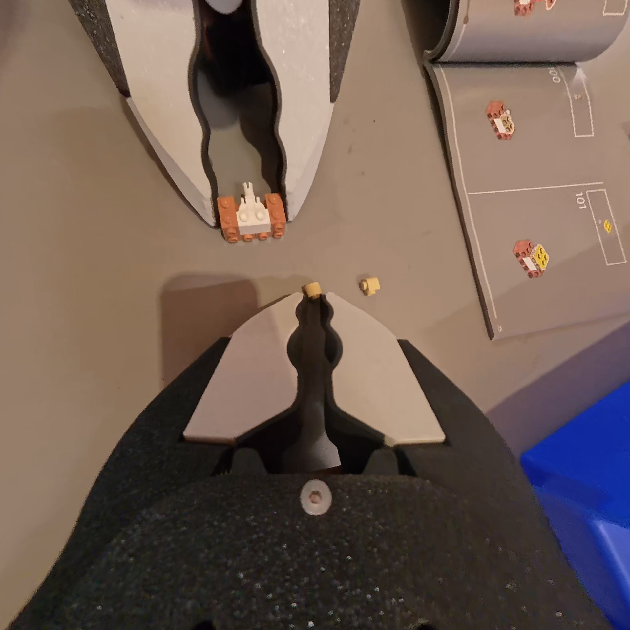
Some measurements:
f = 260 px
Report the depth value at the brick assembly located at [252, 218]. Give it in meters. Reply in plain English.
Looking through the camera, the brick assembly located at [252, 218] is about 0.132 m away.
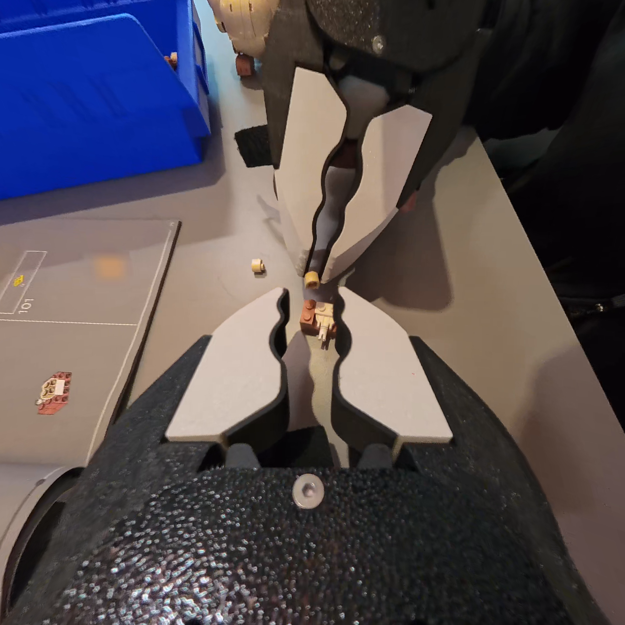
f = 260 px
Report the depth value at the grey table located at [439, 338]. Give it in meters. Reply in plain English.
Looking through the camera, the grey table located at [439, 338] is about 0.173 m away.
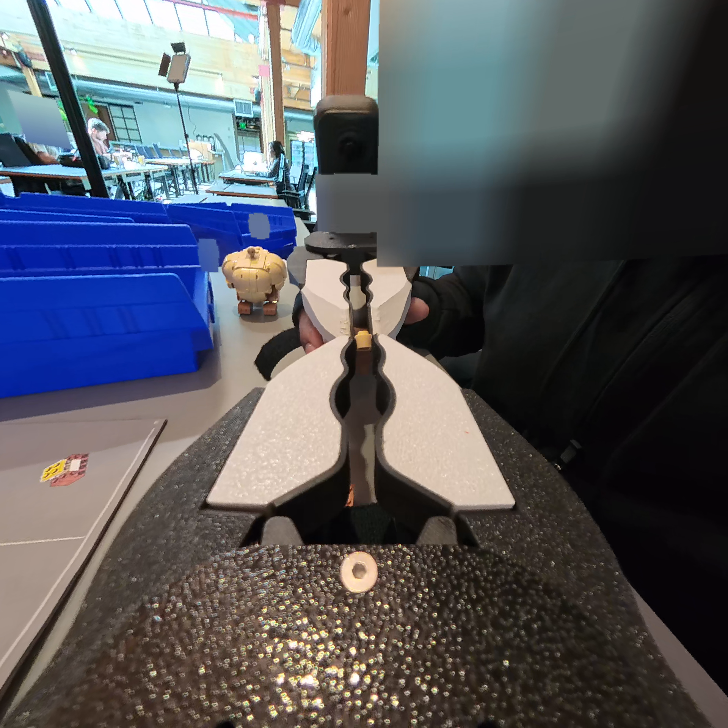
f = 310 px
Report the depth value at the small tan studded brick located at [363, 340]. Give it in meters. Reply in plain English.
Looking through the camera, the small tan studded brick located at [363, 340] is about 0.137 m away.
